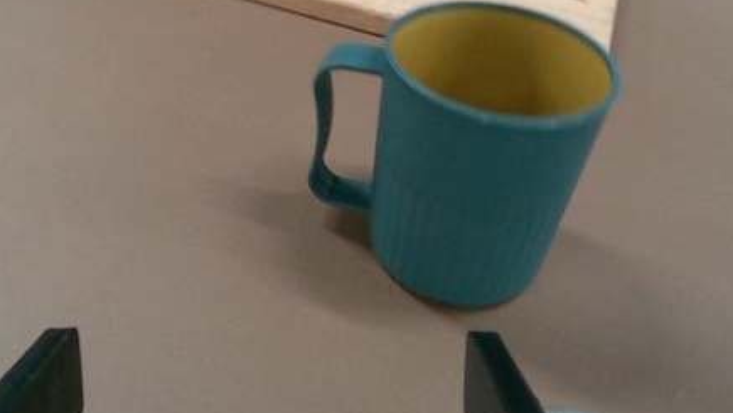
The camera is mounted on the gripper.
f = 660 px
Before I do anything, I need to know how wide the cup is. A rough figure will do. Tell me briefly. My estimate is 10 cm.
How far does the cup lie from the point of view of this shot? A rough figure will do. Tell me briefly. Its depth is about 28 cm.
